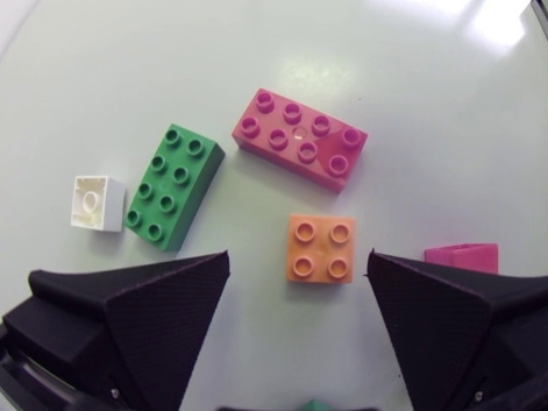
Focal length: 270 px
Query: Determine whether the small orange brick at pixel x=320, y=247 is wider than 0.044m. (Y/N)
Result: N
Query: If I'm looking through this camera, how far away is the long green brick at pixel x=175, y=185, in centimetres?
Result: Around 12.5cm.
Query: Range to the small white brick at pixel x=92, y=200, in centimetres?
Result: I'd estimate 12.3cm.
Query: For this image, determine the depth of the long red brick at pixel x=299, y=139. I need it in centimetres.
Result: I'd estimate 12.9cm.
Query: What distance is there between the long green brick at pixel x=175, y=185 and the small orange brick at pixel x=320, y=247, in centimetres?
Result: roughly 7.8cm
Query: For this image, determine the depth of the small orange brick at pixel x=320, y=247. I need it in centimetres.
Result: It's 11.8cm away.
